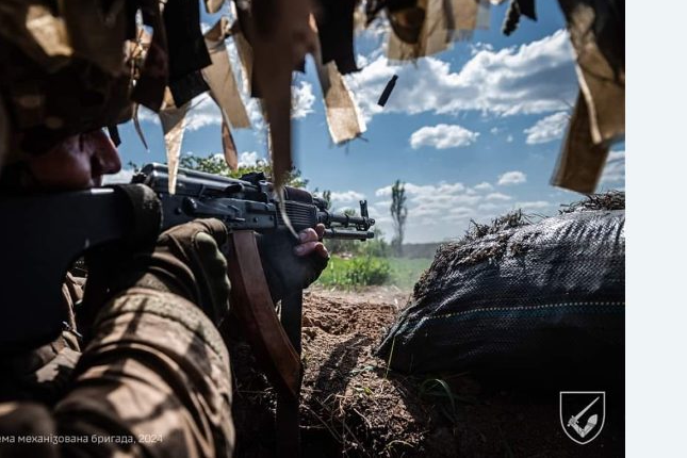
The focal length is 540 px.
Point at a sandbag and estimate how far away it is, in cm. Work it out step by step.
Position in the image: (520, 300)
Edge pixels: (379, 345), (624, 273)
Size in pixels = √((624 − 379)² + (345 − 273)²) = 255 px
Actual size ≈ 59.1 cm
Depth = focal length × actual size / size in pixels = 540 × 59.1 / 255 = 125.2 cm
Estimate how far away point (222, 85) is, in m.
0.805
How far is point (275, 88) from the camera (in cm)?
58.1
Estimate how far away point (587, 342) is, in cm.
113.1
